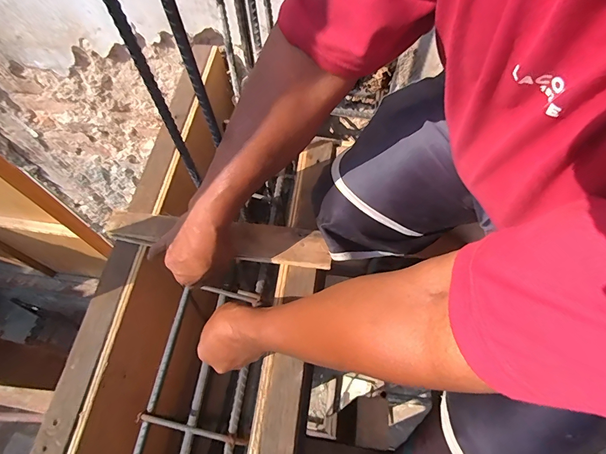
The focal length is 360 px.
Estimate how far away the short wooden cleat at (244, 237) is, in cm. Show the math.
Opposite edges: (106, 224), (327, 251)
True size ≈ 32.5 cm
Size in pixels = sqrt((327 - 106)^2 + (251 - 224)^2) = 223 px
Depth = focal length * true size / size in pixels = 360 * 32.5 / 223 = 52.5 cm
